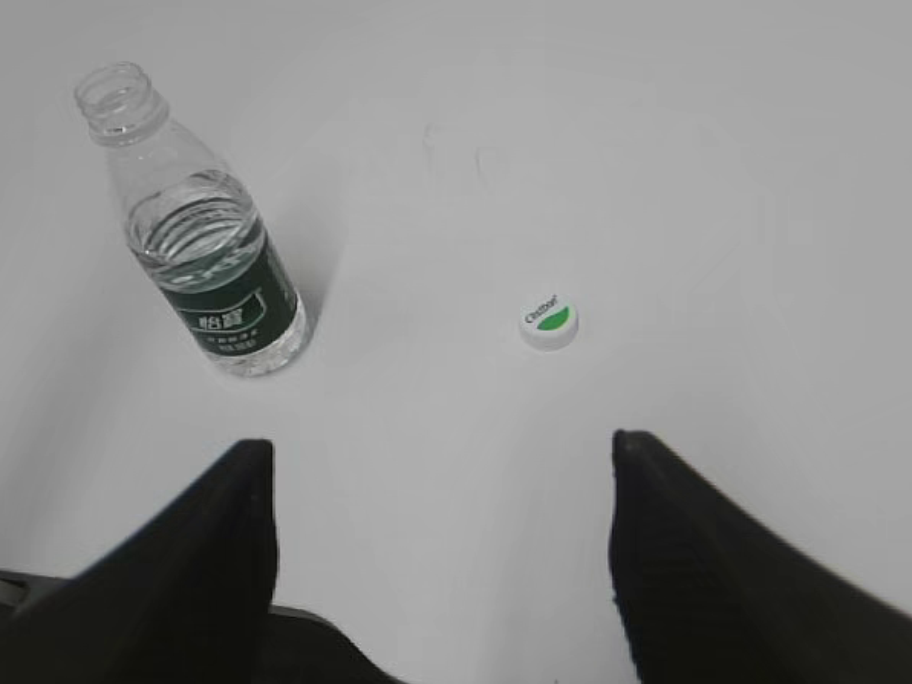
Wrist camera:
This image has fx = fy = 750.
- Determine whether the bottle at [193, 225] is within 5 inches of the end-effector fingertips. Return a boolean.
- False
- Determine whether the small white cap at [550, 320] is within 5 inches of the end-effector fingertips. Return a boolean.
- False
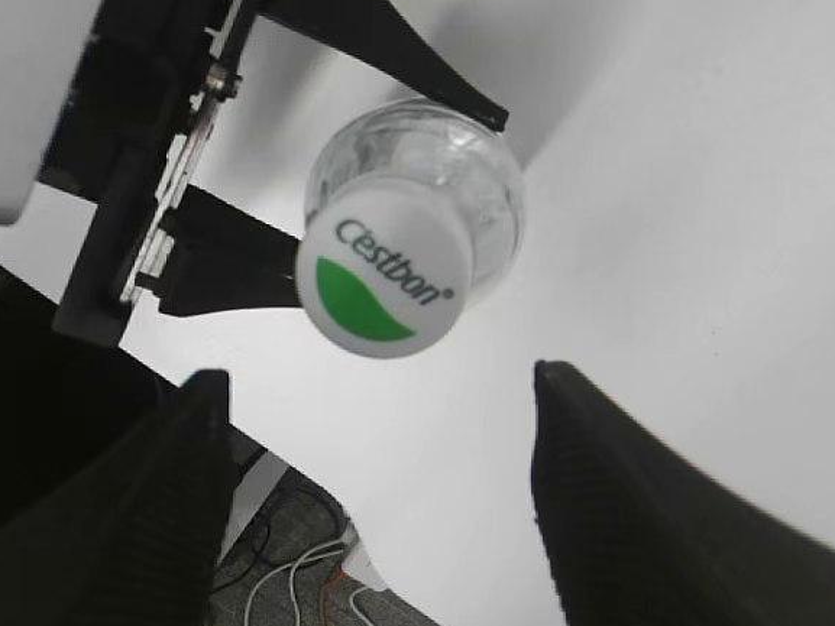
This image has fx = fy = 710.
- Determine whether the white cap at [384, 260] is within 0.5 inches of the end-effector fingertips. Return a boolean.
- False
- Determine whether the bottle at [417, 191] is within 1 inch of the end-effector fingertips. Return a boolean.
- False
